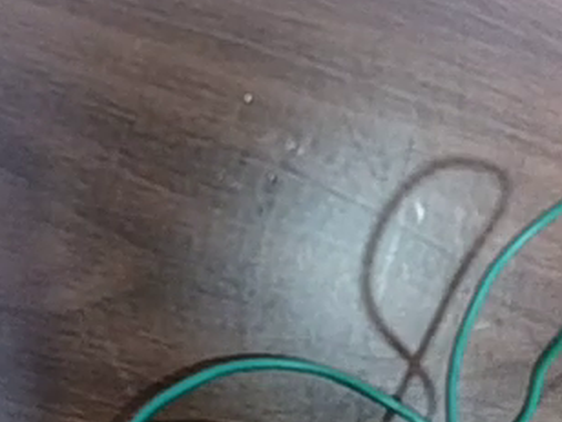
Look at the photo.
- How far off is point (97, 121) from whoever took this picture? (in cm)
- Roughly 10.0 centimeters.
- Estimate the distance between the camera and point (292, 116). (in cm)
- Roughly 10.7 centimeters.
- Along the viewing direction, how far away is point (115, 245)? (in cm)
- Roughly 10.0 centimeters.
- Give me the depth of point (199, 95). (in cm)
- Roughly 10.4 centimeters.
